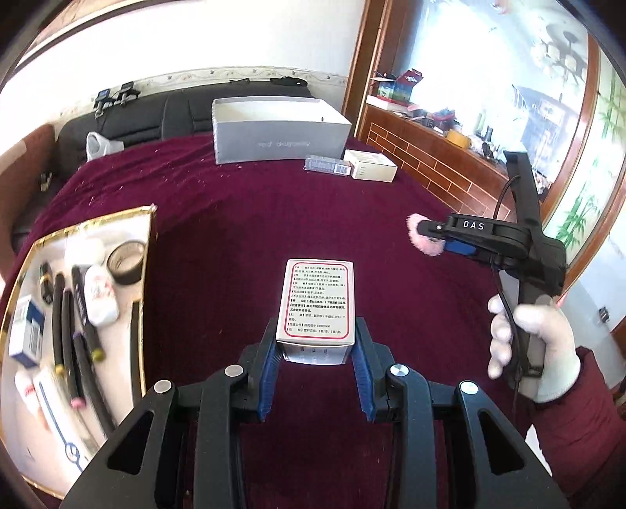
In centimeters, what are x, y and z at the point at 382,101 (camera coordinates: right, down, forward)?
(38.8, -92.7, 109.0)

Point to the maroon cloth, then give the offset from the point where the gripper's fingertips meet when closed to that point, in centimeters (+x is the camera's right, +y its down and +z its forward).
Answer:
[243, 235], offset (-9.0, -7.3, 16.5)

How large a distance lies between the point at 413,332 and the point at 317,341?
0.178 meters

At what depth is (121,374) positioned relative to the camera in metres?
0.142

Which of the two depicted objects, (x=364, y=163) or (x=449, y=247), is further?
(x=364, y=163)

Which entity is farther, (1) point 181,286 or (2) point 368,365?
(1) point 181,286

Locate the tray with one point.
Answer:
(146, 237)

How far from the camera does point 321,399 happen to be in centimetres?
17.3

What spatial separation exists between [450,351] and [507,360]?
7.5cm

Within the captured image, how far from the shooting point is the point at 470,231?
0.598 ft

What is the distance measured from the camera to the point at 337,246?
309mm

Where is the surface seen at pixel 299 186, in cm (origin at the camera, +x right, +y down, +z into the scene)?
(-2.6, -14.0, 41.0)

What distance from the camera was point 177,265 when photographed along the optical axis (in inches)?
9.55

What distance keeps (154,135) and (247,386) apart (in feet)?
4.903

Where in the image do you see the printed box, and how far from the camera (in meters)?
[316, 304], 0.105 meters

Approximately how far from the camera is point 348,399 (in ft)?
0.577

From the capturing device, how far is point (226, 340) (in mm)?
196

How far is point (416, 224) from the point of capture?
0.273m

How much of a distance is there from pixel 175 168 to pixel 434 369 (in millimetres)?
537

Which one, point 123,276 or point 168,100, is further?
point 168,100
